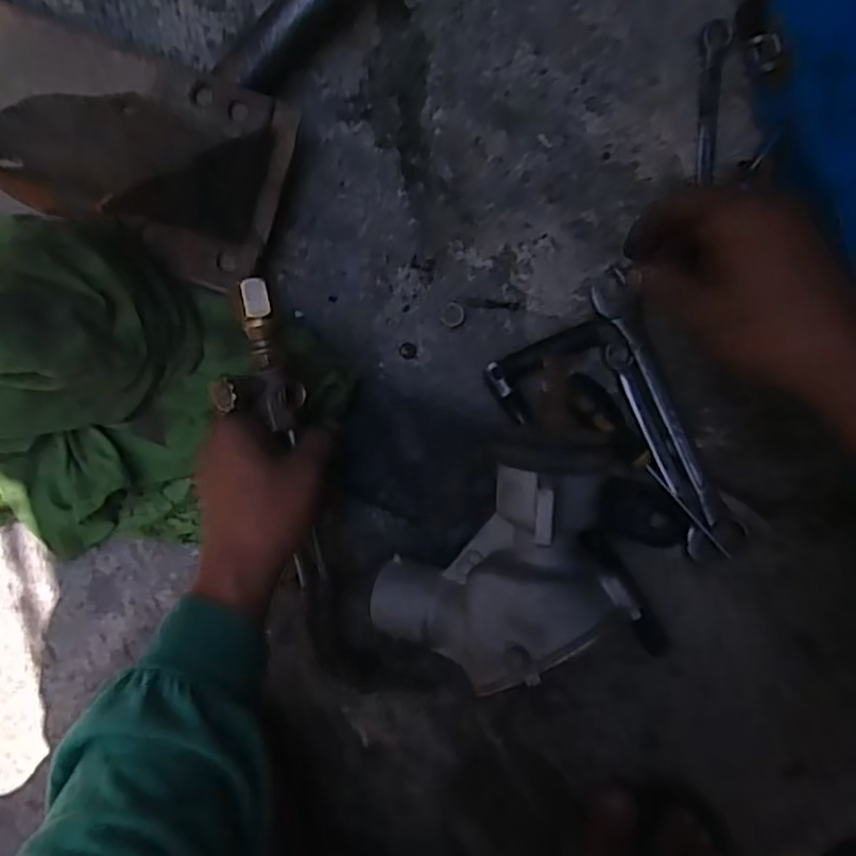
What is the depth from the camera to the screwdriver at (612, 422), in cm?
45.3
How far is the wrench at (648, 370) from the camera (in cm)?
46.5
